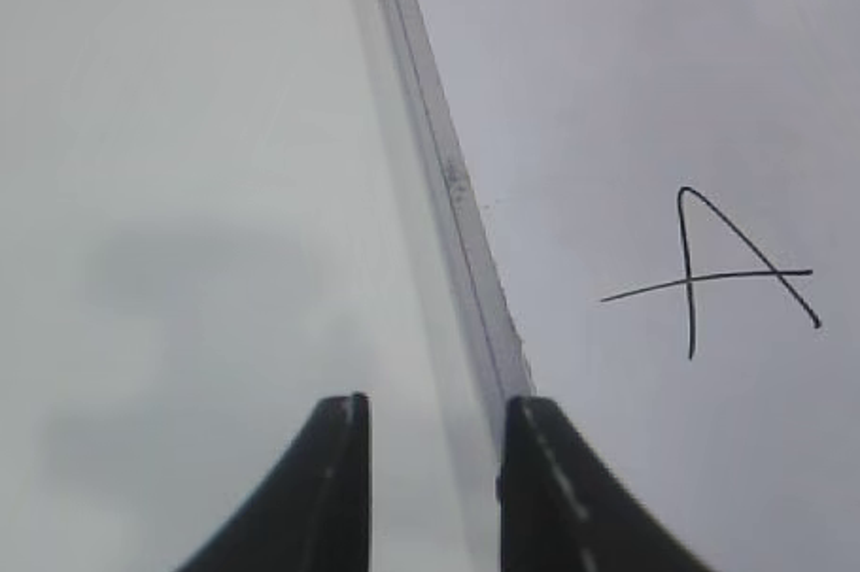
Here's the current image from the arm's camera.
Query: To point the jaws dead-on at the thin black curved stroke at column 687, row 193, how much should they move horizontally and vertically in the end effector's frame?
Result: The sideways and vertical offset from the gripper's axis to the thin black curved stroke at column 687, row 193 is 11.4 centimeters right and 6.1 centimeters down.
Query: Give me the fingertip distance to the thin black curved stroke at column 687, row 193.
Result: Measured from the fingertips, the thin black curved stroke at column 687, row 193 is 31.8 centimeters away.
